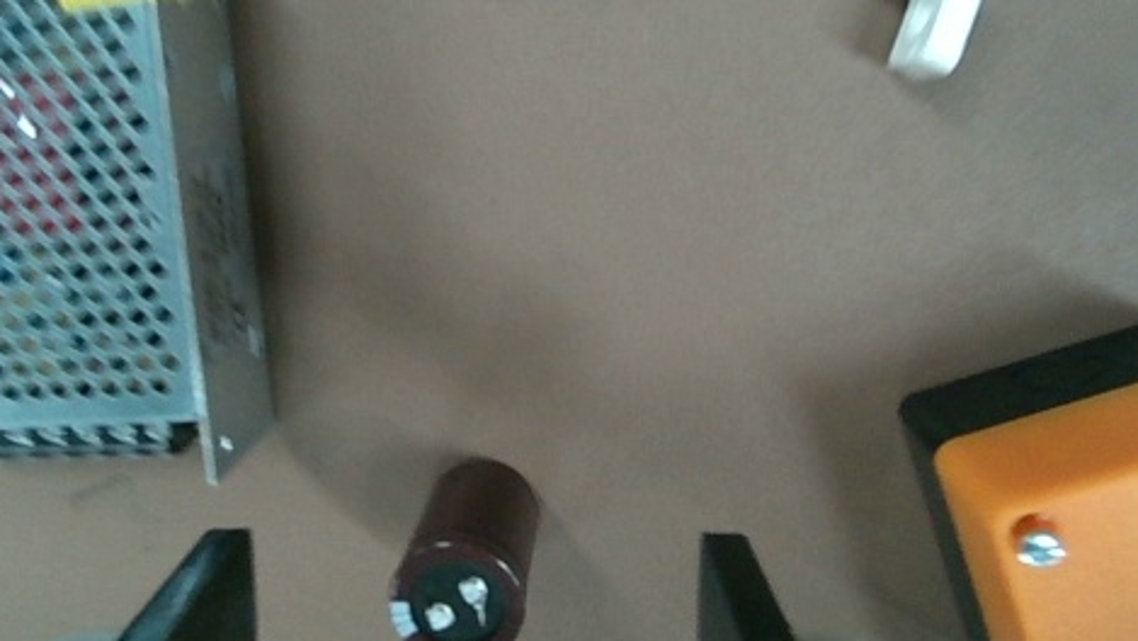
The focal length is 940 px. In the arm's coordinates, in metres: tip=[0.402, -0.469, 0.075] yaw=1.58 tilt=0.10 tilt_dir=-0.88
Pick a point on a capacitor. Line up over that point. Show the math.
Capacitor: at (467, 557)
Where the gripper would land: (516, 443)
Gap right in the image ≈ -0.007 m
Gap up in the image ≈ -0.008 m
Image right, in the arm's axes = (cos(yaw), sin(yaw)) = (cos(1.58), sin(1.58)) = (-0.009, 1.000)
Image up, in the arm's axes = (-sin(yaw), cos(yaw)) = (-1.000, -0.009)
Move = gap right × image right + gap up × image up = -0.007 × (-0.009, 1.000) + (-0.008) × (-1.000, -0.009) = (0.008, -0.007) m
Goal = tip + move = (0.402, -0.469) + (0.008, -0.007) = (0.410, -0.476) m
Distance to move = √(0.008² + (-0.007)²) = 0.011 m
Lined up already (within 0.02 m)? 0.011 < 0.02, so yes
